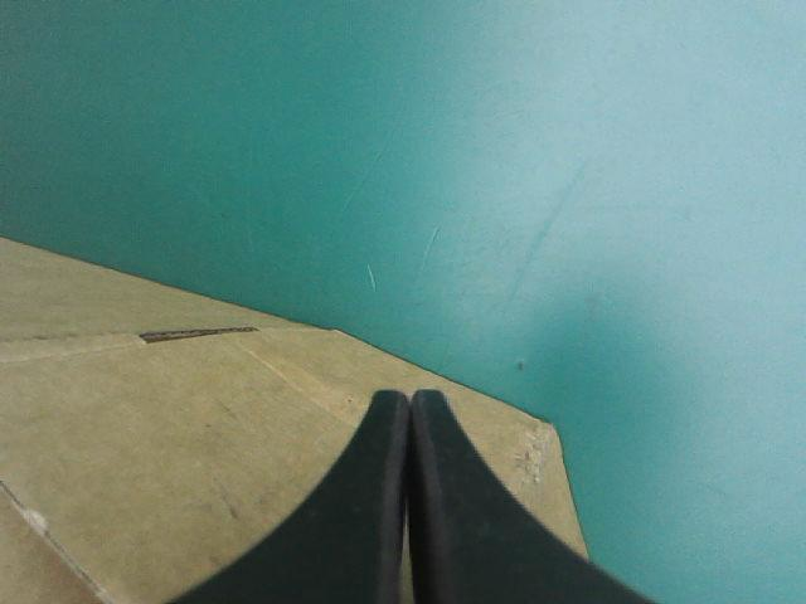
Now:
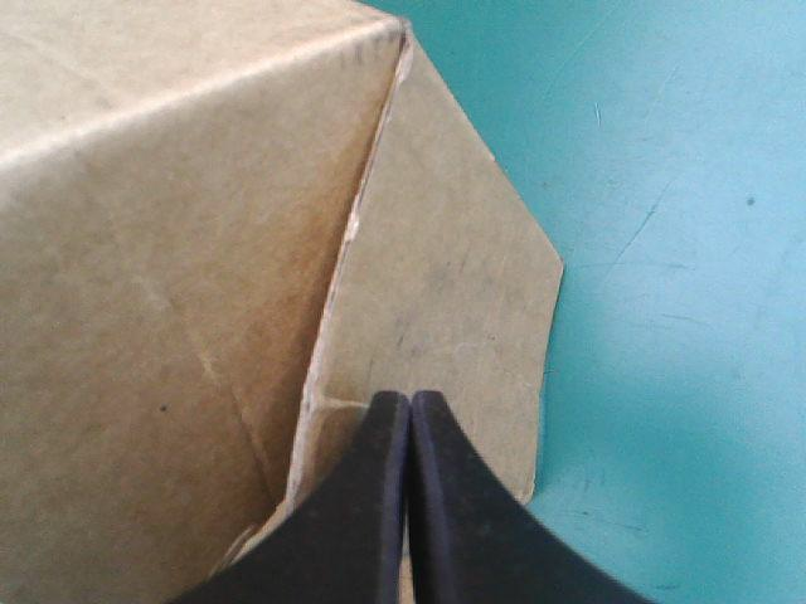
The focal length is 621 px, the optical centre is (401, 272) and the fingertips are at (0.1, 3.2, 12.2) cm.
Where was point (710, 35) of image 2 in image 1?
[463, 194]
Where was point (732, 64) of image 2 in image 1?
[486, 225]
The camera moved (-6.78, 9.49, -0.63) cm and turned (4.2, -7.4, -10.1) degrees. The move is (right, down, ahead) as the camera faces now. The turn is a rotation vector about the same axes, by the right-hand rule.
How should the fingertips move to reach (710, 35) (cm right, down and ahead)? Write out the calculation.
Same point in image 1: (463, 194)
Lens distortion: small
With the camera's turn undone = (463, 194) rotated by (-4.2, 7.4, 10.1) degrees = (554, 258)
Shift in y = 258 - 35 = 223 px
Pixels from centre = 258 - 272 = -14 px
Depth = (focal length × move down - pixels from centre × move ahead) / shift = (621 × 9.49 - (-14) × (-0.63)) / 223 = (5893.29 - 8.82) / 223 = 5884.47 / 223 = 26.4 cm
Right of the camera ≈ 13.0 cm
Down from the camera ≈ -10.0 cm
Offset = (right, down, depth) - fingertips = (13.0, -10.0, 26.4) - (0.1, 3.2, 12.2) = (12.9, -13.2, 14.2) cm
Would closing now pinch that exact spot? no
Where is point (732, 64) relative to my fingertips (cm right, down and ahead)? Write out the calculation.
Same point in image 1: (486, 225)
Lens distortion: small
With the camera's turn undone = (486, 225) rotated by (-4.2, 7.4, 10.1) degrees = (572, 293)
Shift in y = 293 - 64 = 229 px
Pixels from centre = 293 - 272 = 21 px
Depth = (focal length × move down - pixels from centre × move ahead) / shift = (621 × 9.49 - 21 × (-0.63)) / 229 = (5893.29 - (-13.23)) / 229 = 5906.52 / 229 = 25.8 cm
Right of the camera ≈ 13.6 cm
Down from the camera ≈ -8.6 cm
Offset = (right, down, depth) - fingertips = (13.6, -8.6, 25.8) - (0.1, 3.2, 12.2) = (13.5, -11.8, 13.6) cm
Would closing now pinch that exact spot? no
